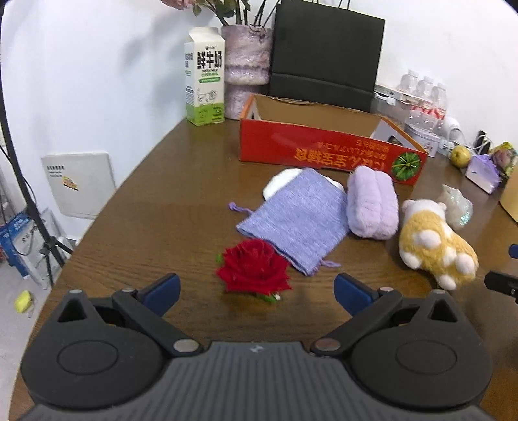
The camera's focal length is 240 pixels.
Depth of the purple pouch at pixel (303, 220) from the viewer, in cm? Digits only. 26.1
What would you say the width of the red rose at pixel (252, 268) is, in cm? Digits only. 4.8
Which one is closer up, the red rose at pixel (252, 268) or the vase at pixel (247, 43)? red rose
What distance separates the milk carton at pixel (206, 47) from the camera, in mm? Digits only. 409
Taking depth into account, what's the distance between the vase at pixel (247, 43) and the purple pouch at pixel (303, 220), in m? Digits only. 0.423
